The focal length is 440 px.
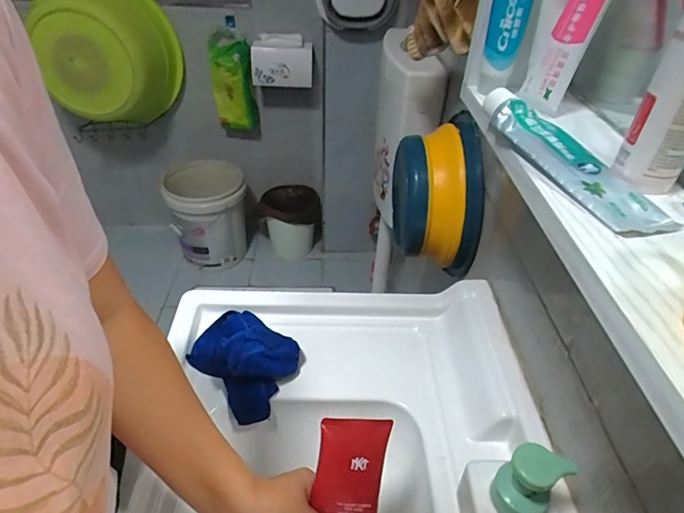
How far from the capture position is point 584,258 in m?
0.232

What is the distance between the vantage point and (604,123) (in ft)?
1.264

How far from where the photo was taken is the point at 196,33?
5.089ft

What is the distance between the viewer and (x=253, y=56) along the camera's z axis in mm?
1498

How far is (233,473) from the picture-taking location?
0.365m

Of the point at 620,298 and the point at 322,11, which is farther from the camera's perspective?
the point at 322,11

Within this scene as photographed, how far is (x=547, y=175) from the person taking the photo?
293 millimetres

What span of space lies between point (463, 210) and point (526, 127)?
15.37 inches

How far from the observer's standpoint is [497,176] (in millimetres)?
695

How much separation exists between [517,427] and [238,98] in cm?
148.5

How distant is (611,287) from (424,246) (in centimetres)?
59.7

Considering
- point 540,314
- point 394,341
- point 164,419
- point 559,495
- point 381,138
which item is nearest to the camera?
point 164,419

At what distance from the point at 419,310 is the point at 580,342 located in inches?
10.64

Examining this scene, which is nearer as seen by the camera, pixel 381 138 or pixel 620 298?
pixel 620 298

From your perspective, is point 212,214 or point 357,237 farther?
point 357,237

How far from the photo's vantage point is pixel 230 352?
569 mm

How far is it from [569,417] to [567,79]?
0.332 m

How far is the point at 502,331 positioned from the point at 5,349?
545 millimetres

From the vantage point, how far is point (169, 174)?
1.736 metres

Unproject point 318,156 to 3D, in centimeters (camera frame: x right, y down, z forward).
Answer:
(-9.4, -40.1, 176.5)

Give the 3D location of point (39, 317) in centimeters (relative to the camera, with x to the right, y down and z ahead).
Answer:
(-13.3, 2.7, 19.3)

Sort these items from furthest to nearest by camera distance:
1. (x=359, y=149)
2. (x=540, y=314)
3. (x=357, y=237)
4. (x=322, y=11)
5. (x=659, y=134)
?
(x=357, y=237)
(x=359, y=149)
(x=322, y=11)
(x=540, y=314)
(x=659, y=134)

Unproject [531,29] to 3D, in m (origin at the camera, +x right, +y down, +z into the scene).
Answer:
(0.152, -0.182, 0.352)
